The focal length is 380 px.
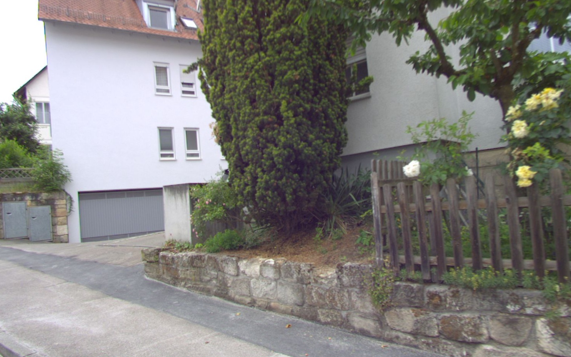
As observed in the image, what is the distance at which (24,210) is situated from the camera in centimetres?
1282

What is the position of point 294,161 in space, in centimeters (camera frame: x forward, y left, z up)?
(434, -10, 19)

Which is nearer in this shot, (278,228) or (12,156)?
(278,228)

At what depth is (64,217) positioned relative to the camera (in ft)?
45.0

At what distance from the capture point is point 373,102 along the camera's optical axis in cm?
561

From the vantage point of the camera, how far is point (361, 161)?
5823 mm

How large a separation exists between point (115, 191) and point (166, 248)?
8.47 meters

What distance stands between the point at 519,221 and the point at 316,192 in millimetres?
2252

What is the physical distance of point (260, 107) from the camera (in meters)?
4.33

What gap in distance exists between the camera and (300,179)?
14.4 feet

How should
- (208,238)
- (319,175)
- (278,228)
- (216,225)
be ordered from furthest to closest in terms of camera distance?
(208,238) → (278,228) → (216,225) → (319,175)

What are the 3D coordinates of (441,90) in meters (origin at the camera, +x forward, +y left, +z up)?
(5.13, -2.05, 1.12)

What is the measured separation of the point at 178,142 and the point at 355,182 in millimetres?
12606

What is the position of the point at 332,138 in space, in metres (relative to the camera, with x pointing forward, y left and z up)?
(4.79, -0.59, 0.48)

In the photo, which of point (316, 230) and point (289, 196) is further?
point (316, 230)

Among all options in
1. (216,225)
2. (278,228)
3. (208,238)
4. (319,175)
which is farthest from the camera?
(208,238)

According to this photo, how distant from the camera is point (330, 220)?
518cm

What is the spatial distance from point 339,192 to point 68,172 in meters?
12.7

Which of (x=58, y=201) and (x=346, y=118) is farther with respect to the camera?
(x=58, y=201)

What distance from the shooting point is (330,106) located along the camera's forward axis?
472cm

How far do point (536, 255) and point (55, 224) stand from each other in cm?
1463

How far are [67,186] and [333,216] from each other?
12.7 m

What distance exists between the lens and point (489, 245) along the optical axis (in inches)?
121
